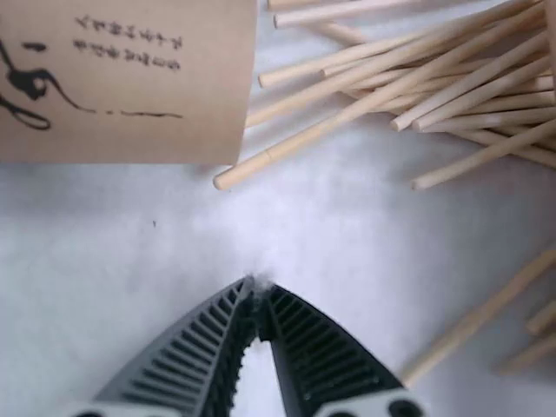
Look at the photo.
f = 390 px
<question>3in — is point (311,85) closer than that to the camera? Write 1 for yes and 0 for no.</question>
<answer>0</answer>
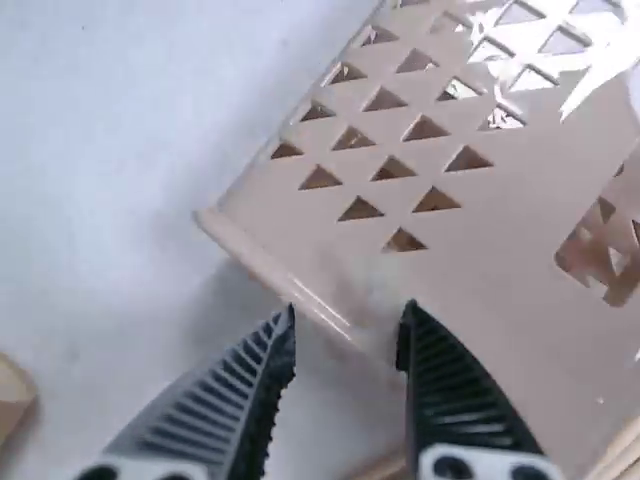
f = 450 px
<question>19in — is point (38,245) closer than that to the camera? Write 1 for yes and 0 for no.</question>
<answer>1</answer>
